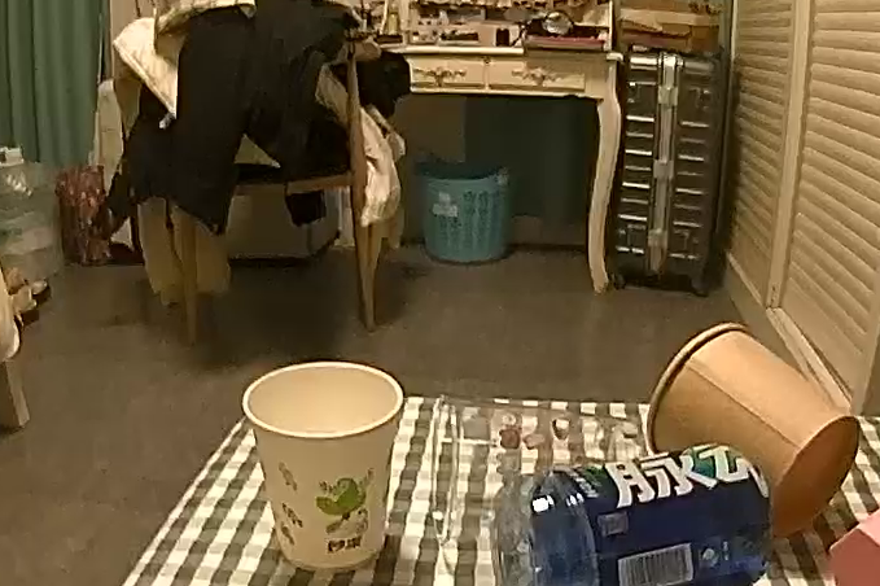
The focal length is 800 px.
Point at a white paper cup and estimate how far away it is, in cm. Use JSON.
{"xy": [332, 495], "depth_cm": 34.0}
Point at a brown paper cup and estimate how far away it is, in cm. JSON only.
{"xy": [729, 389], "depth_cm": 39.8}
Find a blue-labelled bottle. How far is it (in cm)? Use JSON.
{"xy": [599, 547], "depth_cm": 29.8}
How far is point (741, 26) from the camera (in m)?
2.206
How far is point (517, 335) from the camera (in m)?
2.007
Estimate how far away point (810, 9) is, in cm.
160.1
